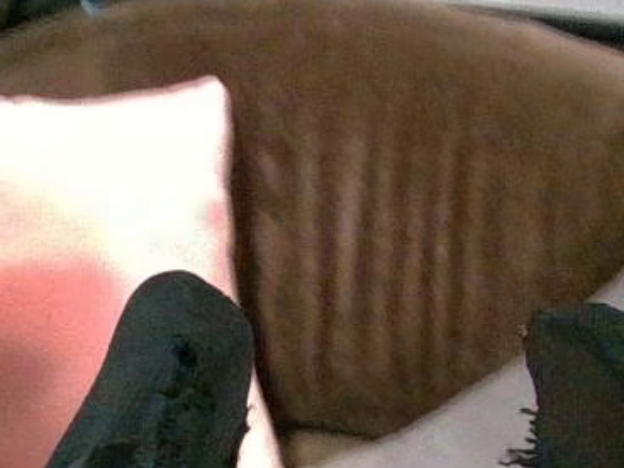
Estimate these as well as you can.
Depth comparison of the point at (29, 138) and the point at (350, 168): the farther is the point at (350, 168).
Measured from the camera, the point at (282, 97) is 59.2 cm away.
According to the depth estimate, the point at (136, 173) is 48.6 cm from the camera.
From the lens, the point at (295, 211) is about 59.4 cm away.
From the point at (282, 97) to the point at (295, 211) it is 9.7 cm.
